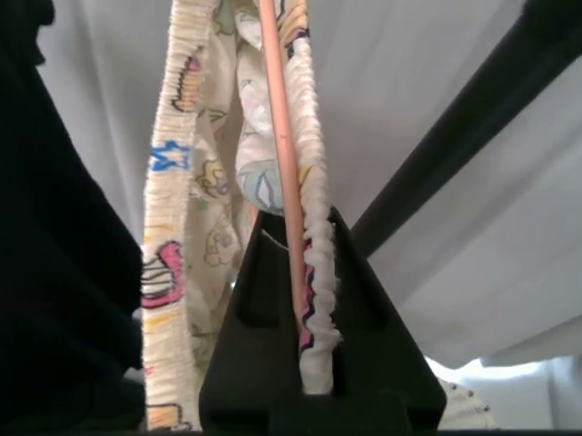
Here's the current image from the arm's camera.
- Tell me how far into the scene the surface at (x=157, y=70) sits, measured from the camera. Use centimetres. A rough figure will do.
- Approximately 58 cm.
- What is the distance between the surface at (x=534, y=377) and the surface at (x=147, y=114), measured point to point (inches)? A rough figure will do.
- Approximately 48 in.
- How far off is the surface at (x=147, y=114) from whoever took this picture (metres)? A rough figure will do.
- Approximately 0.66 m.
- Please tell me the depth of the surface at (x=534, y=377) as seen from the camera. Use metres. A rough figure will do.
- Approximately 1.13 m.
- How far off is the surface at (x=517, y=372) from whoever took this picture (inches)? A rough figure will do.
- Approximately 45 in.
